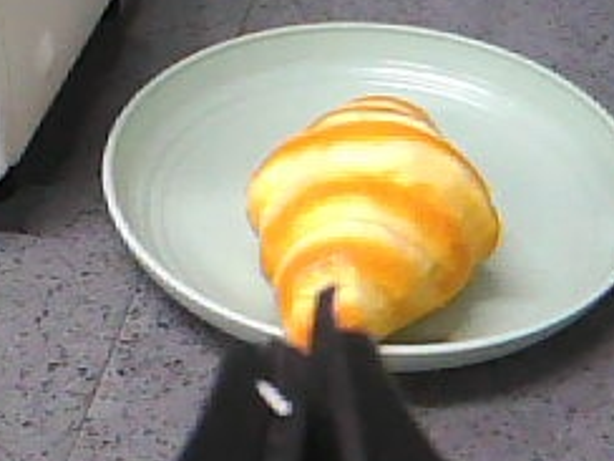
How wide do my fingers need to spread to hold the bread @ x=368, y=207 (cm)? Format: JSON -> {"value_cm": 7.4}
What's the camera depth reading for the plate @ x=189, y=139 (cm)? Format: JSON -> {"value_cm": 48.6}
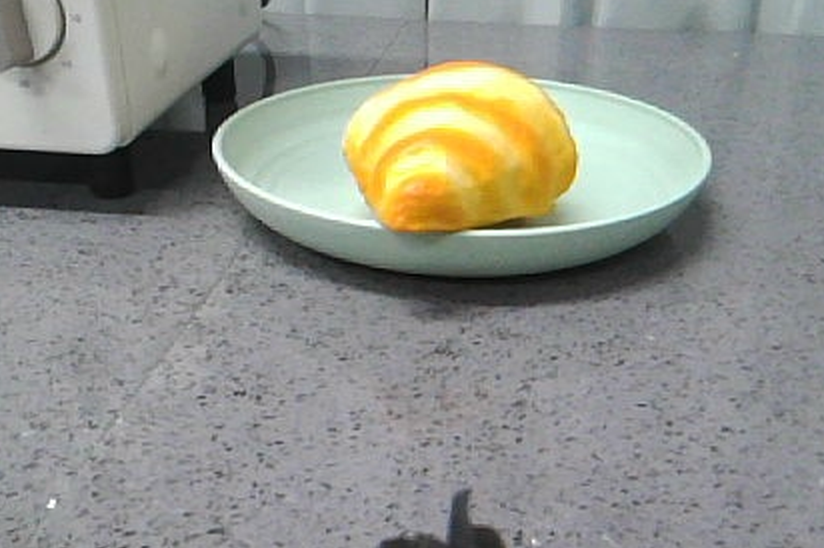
What's the camera depth reading for the bread @ x=463, y=145 (cm)? Format: JSON -> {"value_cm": 31.1}
